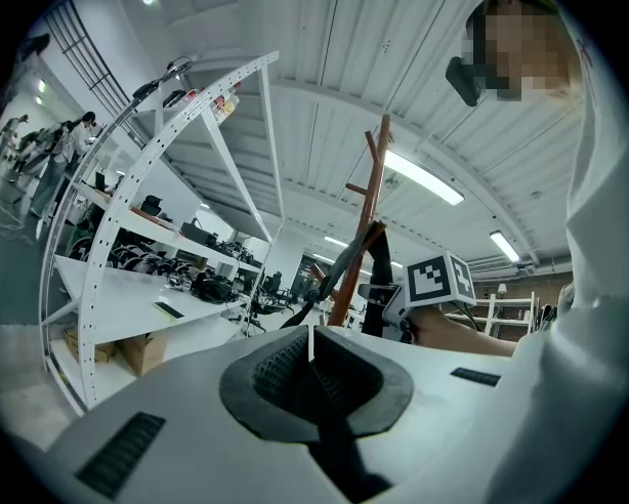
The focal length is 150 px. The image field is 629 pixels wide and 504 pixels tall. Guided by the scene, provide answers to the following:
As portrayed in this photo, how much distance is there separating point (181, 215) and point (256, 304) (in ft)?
9.118

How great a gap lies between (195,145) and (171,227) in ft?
1.312

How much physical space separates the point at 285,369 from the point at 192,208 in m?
4.409

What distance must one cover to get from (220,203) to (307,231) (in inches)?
135.12

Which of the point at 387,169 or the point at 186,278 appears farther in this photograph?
the point at 387,169

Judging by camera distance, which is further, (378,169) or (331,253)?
(331,253)

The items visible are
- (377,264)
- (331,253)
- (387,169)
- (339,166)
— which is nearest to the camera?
(377,264)

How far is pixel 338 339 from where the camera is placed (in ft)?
0.276

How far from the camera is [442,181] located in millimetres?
1352

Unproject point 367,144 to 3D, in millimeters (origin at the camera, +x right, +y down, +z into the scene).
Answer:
(681, -1369, 1700)

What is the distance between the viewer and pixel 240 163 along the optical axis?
47.66 inches

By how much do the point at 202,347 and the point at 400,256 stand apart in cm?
484.9

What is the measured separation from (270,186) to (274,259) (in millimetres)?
3829

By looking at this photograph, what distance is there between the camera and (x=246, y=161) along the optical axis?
1.170 meters

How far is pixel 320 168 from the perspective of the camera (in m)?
2.406

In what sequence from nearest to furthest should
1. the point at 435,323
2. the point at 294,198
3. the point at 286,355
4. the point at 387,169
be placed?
1. the point at 286,355
2. the point at 435,323
3. the point at 387,169
4. the point at 294,198

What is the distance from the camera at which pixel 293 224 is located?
456.9 centimetres

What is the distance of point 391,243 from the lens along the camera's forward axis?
3.917m

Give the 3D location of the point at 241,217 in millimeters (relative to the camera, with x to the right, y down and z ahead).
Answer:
(-691, -326, 1359)

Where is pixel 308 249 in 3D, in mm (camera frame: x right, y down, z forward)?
(-191, -87, 5231)

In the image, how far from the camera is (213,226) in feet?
13.264

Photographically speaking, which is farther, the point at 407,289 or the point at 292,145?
the point at 292,145

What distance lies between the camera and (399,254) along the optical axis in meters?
4.320
